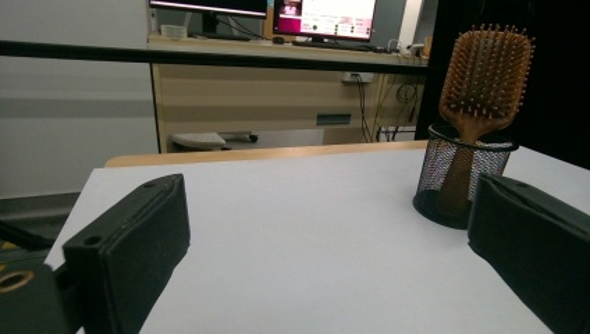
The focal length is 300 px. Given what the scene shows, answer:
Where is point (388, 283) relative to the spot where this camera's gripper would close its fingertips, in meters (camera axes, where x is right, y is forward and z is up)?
(0.068, 0.136, -0.089)

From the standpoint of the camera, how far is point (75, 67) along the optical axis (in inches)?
44.69

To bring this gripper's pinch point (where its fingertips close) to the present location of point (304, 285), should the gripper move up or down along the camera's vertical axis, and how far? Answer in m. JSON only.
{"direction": "down", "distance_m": 0.087}

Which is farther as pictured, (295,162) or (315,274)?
(295,162)

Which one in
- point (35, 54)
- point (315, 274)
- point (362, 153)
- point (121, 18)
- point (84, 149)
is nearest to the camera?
point (315, 274)

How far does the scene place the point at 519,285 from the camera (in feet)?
0.250

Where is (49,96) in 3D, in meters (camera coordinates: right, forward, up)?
(-0.932, 1.134, 0.267)

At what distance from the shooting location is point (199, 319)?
0.668 ft

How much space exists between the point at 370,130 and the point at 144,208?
1.777 m

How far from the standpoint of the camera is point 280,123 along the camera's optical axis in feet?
5.213

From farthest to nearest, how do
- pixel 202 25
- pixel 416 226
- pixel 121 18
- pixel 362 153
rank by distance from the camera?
pixel 202 25 → pixel 121 18 → pixel 362 153 → pixel 416 226

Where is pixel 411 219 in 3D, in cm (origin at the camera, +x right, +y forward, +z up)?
(13.2, 34.4, -5.9)

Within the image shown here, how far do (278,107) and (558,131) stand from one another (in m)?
1.121

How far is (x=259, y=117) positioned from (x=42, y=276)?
151.0 cm

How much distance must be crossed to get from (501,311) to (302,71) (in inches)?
54.86

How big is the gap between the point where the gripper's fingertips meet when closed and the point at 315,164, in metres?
0.356

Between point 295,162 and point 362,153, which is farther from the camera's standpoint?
point 362,153

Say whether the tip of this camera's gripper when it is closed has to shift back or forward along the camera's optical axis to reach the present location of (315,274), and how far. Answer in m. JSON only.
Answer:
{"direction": "forward", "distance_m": 0.138}

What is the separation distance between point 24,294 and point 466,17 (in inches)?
64.43

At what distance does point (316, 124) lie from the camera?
1659 mm

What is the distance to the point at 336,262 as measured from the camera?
0.268m

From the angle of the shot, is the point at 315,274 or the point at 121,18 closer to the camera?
the point at 315,274

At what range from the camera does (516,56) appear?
0.333 metres

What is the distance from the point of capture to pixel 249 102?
147.5 cm

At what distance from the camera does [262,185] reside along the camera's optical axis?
15.35 inches

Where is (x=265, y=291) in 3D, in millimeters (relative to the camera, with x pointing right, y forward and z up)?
(-23, 231, -95)
